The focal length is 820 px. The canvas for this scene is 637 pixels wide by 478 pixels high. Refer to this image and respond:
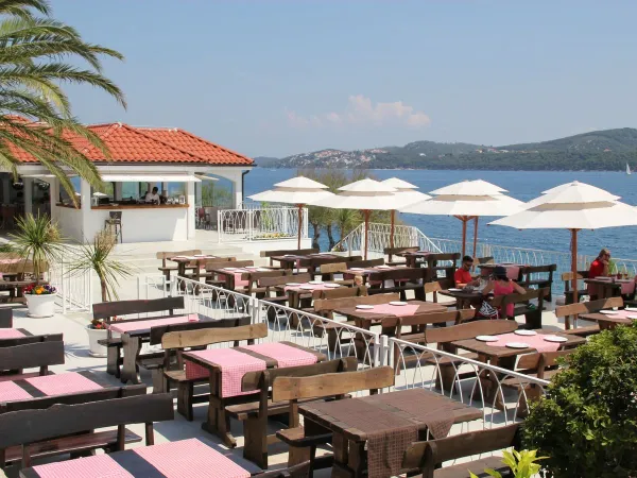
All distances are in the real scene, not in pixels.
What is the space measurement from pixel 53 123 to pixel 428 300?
25.9 ft

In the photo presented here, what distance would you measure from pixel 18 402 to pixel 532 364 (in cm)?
483

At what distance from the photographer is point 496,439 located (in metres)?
5.44

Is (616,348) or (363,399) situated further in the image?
(363,399)

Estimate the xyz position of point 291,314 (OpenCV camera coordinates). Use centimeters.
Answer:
(-43, 120, 1306)

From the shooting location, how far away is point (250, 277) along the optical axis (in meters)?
14.7

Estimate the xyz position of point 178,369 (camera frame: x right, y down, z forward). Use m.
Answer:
(-1.52, 1.41, 8.95)

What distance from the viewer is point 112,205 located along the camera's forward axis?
2312 centimetres

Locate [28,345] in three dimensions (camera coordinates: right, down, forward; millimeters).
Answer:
(-2779, 1021, 7883)

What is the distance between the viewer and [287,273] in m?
15.7

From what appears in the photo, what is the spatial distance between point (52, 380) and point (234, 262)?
9276 millimetres

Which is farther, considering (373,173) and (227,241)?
(373,173)

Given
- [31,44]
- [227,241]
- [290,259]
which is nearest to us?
[31,44]

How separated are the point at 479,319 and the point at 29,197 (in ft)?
63.9

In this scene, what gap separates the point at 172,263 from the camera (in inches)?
819

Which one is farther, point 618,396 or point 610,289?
point 610,289

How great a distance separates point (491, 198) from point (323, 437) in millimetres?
10704

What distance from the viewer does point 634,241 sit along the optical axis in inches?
2675

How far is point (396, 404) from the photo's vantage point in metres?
6.16

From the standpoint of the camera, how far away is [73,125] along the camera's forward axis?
1441cm

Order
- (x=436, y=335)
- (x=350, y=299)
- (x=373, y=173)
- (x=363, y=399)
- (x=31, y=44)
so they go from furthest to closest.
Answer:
(x=373, y=173), (x=31, y=44), (x=350, y=299), (x=436, y=335), (x=363, y=399)

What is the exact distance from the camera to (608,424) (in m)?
4.88

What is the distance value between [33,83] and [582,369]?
37.3ft
